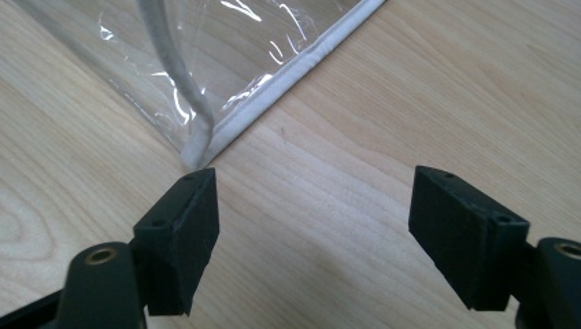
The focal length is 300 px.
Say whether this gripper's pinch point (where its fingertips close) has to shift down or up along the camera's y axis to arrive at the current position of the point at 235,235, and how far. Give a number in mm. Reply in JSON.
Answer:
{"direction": "down", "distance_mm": 24}

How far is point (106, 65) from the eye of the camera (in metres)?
0.152

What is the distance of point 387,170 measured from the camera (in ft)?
0.512

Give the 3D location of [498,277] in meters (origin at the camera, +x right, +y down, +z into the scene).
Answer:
(0.047, 0.026, 0.066)

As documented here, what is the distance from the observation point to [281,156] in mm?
148

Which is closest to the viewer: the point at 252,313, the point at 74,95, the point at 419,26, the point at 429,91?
the point at 252,313

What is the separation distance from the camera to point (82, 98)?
0.468 ft

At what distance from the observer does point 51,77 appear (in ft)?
0.472

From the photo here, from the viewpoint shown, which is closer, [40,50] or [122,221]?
[122,221]

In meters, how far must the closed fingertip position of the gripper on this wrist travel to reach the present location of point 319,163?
0.039

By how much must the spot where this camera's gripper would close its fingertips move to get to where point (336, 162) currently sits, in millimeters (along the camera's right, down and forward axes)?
(15, -7, 40)

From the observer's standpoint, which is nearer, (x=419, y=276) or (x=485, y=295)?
(x=485, y=295)

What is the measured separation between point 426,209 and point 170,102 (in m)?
0.126

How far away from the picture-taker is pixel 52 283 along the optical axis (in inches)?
4.31

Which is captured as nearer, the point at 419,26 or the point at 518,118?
the point at 518,118

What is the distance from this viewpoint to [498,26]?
23.0cm

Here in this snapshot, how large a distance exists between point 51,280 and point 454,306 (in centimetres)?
16.5

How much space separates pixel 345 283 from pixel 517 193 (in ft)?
0.376

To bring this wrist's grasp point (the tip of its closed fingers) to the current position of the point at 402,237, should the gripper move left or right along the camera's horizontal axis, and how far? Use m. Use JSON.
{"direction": "right", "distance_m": 0.045}

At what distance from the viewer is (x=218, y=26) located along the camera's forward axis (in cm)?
17.7

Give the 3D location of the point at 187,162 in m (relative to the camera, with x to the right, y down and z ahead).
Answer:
(-0.045, -0.001, 0.130)

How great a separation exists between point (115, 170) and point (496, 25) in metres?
0.281

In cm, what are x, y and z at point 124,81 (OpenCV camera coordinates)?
(-8.4, -4.2, 15.0)

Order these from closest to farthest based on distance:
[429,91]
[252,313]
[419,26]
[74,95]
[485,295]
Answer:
1. [485,295]
2. [252,313]
3. [74,95]
4. [429,91]
5. [419,26]

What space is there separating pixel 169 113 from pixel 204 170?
0.225 ft

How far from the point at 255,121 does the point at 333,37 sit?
7.4 centimetres

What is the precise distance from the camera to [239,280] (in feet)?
0.398
